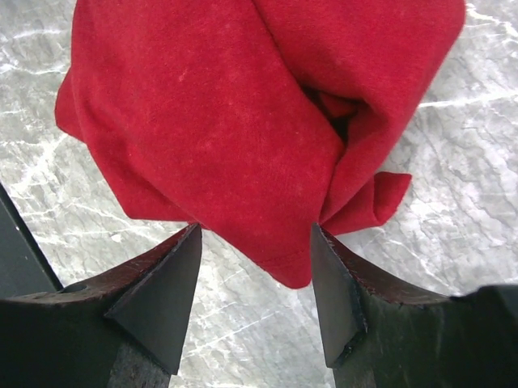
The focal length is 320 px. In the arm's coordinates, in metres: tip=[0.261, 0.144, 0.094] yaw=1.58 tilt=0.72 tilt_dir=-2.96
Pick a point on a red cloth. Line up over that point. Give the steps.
Red cloth: at (202, 104)
Spot straight below the gripper: (258, 225)
Offset right in the picture ≈ -0.024 m
Offset up in the picture ≈ 0.059 m
Picture right, in the arm's axes = (cos(yaw), sin(yaw)) = (cos(1.58), sin(1.58)) = (-0.009, 1.000)
Picture up, in the arm's axes = (-sin(yaw), cos(yaw)) = (-1.000, -0.009)
Move = offset right × picture right + offset up × picture up = -0.024 × (-0.009, 1.000) + 0.059 × (-1.000, -0.009) = (-0.059, -0.025) m
New position = tip + move = (0.261, 0.144) + (-0.059, -0.025) = (0.202, 0.119) m
Length of the move = √((-0.059)² + (-0.025)²) = 0.064 m
Lined up to begin with (within 0.02 m)? 0.064 ≥ 0.02, so no
